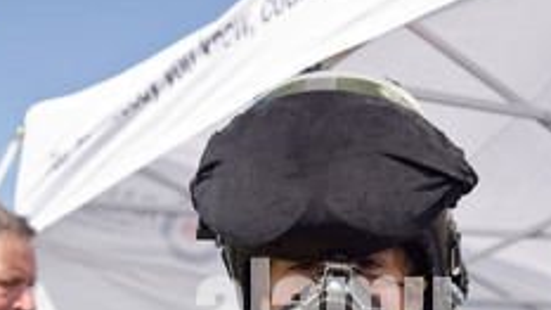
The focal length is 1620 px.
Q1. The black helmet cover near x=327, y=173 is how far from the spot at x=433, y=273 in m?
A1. 0.17

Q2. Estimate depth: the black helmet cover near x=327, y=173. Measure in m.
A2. 1.52

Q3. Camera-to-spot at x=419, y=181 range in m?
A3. 1.54

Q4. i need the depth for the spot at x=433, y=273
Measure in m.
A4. 1.62

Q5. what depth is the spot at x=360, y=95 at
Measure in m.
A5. 1.57

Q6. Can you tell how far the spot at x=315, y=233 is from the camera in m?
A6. 1.52

